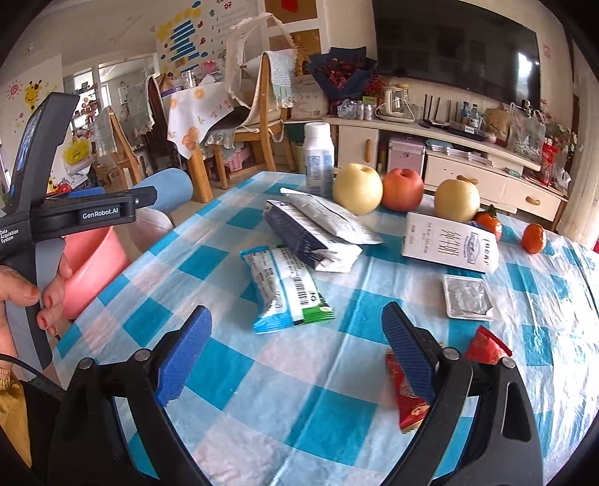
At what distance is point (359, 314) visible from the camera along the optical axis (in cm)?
21.3

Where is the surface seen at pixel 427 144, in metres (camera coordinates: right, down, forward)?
(0.784, -0.597, 1.112)

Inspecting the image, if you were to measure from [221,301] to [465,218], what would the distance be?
14.13 inches

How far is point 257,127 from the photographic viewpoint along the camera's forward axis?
1.26 metres

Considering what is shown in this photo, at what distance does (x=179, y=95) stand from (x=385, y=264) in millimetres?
1397

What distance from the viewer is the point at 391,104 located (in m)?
1.07

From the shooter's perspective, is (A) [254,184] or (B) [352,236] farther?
(A) [254,184]

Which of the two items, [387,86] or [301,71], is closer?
[387,86]

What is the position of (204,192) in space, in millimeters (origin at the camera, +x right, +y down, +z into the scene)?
(-609, -344, 1412)

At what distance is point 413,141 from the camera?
111.7cm

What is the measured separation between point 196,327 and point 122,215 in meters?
0.10

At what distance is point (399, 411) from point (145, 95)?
1.60m

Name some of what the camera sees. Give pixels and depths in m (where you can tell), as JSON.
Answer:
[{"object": "white bottle", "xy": [318, 161], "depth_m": 0.345}, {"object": "clear blister tray", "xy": [468, 297]}, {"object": "white carton", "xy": [449, 243], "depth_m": 0.229}, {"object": "red wrapper", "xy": [408, 404], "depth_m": 0.122}]

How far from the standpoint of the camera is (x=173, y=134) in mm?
1077

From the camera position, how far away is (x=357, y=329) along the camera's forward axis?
200 mm

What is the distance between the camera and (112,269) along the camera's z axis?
279mm

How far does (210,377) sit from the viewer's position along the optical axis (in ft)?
0.55

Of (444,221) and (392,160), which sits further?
(392,160)
